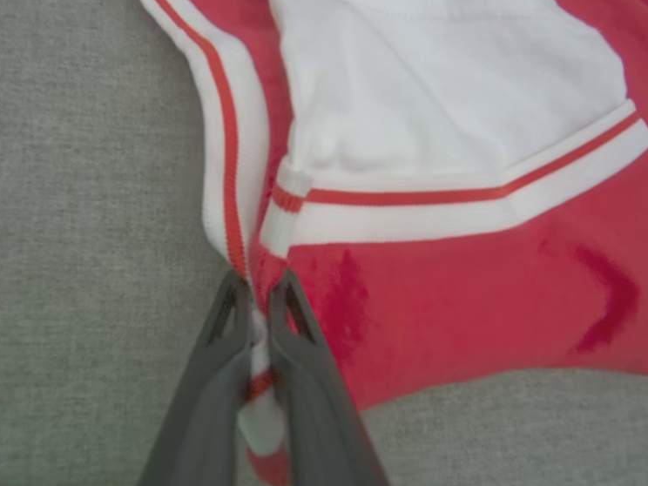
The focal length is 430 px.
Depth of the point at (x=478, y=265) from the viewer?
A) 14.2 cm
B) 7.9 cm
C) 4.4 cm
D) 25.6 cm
A
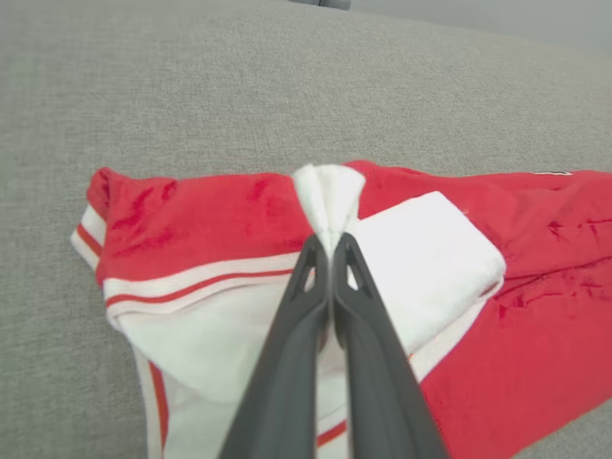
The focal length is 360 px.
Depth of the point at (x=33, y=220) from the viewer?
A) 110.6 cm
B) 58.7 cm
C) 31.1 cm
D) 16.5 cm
D
